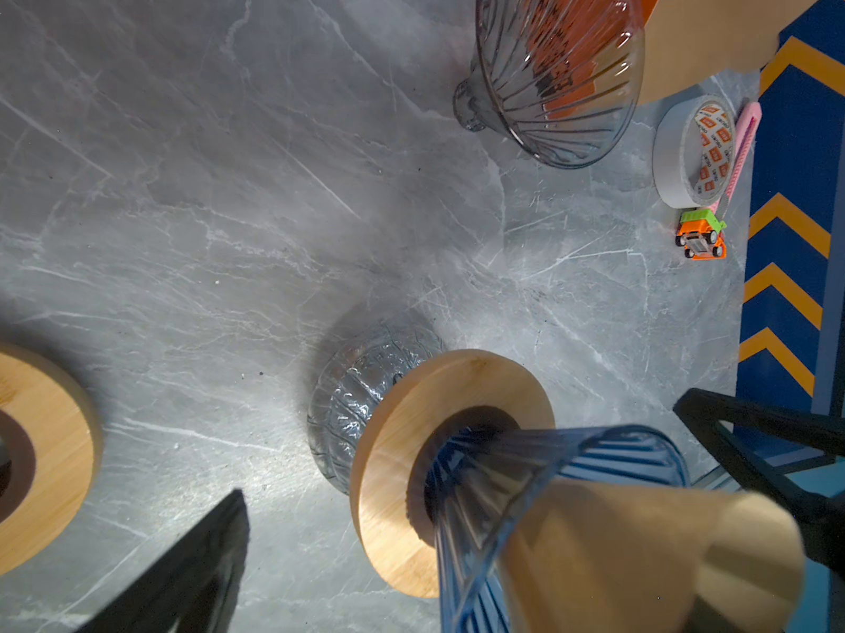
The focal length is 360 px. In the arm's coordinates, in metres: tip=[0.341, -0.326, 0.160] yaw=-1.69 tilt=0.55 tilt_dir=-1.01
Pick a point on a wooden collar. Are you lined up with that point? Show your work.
Wooden collar: pixel (396, 438)
Where the gripper would land: (352, 439)
Gap right in the image ≈ 0.014 m
Gap up in the image ≈ 0.001 m
Image right, in the arm's axes = (cos(yaw), sin(yaw)) = (cos(-1.69), sin(-1.69)) = (-0.119, -0.993)
Image up, in the arm's axes = (-sin(yaw), cos(yaw)) = (0.993, -0.119)
Move = gap right · image right + gap up · image up = 0.014 · (-0.119, -0.993) + 0.001 · (0.993, -0.119) = (-0.001, -0.014) m
Goal = tip + move = (0.341, -0.326) + (-0.001, -0.014) = (0.340, -0.340) m
Length of the move = √((-0.001)² + (-0.014)²) = 0.014 m
Lined up (within 0.02 m)? 0.014 < 0.02, so yes
